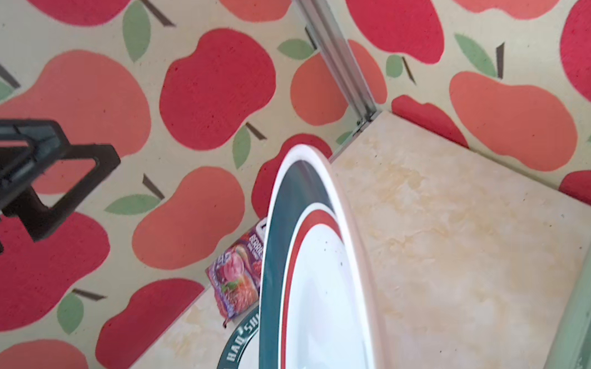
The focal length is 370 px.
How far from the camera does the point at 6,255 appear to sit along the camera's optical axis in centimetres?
58.6

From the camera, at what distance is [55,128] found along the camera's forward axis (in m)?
0.233

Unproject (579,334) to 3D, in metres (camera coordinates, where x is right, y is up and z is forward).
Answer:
(0.157, -0.078, 0.171)

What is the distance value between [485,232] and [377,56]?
32.0 cm

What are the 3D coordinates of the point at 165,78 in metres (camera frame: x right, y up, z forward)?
(-0.168, 0.135, 0.595)

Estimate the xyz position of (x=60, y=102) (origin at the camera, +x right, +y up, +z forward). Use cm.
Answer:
(-27.2, 9.0, 55.4)

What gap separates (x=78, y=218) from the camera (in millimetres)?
608

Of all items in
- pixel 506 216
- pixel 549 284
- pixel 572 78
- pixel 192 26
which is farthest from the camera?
pixel 192 26

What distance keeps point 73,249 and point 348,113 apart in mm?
489

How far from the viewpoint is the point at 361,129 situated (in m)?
0.724

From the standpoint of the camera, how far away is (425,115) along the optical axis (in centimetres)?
59.7

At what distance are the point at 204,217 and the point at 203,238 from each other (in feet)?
0.124

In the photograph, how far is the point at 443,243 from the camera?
18.12 inches

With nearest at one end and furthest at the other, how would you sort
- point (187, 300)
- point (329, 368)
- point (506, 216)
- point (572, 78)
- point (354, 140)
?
point (329, 368) < point (572, 78) < point (506, 216) < point (354, 140) < point (187, 300)

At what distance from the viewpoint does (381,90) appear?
672 mm

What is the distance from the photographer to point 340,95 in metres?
0.740

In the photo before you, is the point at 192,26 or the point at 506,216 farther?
the point at 192,26

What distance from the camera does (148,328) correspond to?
72.1 centimetres

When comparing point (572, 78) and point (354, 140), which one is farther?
point (354, 140)

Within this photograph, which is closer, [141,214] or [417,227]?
[417,227]

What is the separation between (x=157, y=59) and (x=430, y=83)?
1.234 feet

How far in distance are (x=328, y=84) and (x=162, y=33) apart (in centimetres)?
27.4

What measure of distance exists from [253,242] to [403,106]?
0.331m
